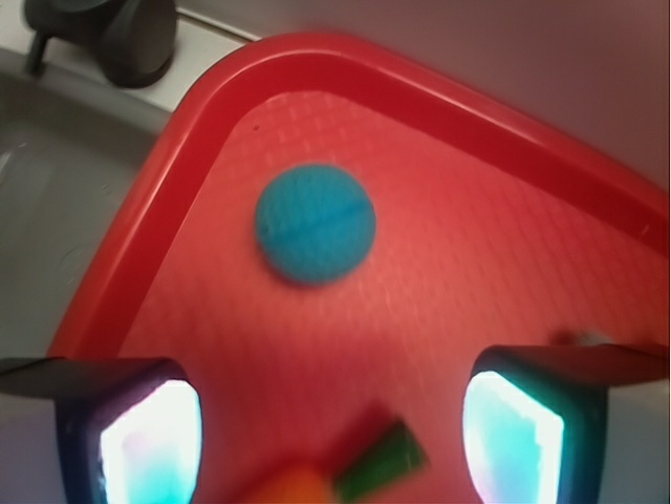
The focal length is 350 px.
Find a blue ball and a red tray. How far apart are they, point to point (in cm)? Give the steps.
Blue ball: at (314, 223), depth ≈ 10.3 cm
Red tray: at (158, 200), depth ≈ 12.5 cm
Gap across the image ≈ 5.8 cm
Depth gap = 12.5 - 10.3 = 2.2 cm
Total distance = √(gap across the image² + depth gap²) = √(5.8² + 2.2²) = 6.2 cm
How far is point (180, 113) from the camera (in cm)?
12.6
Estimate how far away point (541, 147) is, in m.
0.136
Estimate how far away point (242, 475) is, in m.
0.123
